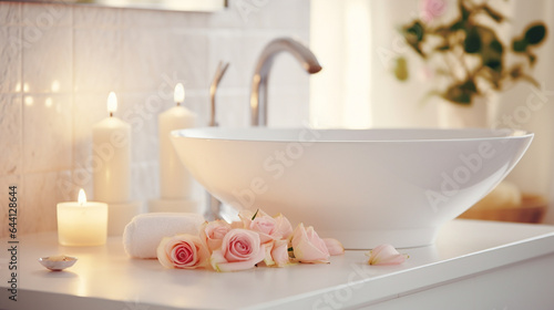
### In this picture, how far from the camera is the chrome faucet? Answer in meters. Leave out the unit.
1.99

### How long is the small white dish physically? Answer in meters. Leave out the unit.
0.04

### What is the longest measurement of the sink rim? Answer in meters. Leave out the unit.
0.49

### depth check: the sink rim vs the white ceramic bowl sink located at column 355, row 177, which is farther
sink rim

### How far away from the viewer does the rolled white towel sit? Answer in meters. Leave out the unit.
1.60

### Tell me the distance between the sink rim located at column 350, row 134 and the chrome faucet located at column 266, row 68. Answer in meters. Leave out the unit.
0.18

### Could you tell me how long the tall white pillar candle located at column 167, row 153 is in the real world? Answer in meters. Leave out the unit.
0.16

